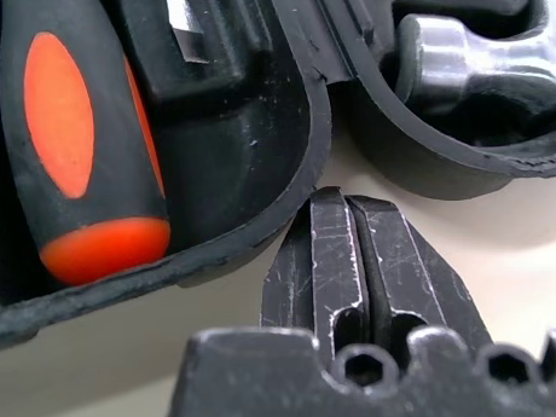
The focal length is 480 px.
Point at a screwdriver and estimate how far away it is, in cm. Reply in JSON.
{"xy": [81, 151], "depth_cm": 9.0}
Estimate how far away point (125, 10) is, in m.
0.111
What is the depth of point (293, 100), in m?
0.104
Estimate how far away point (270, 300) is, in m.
0.066
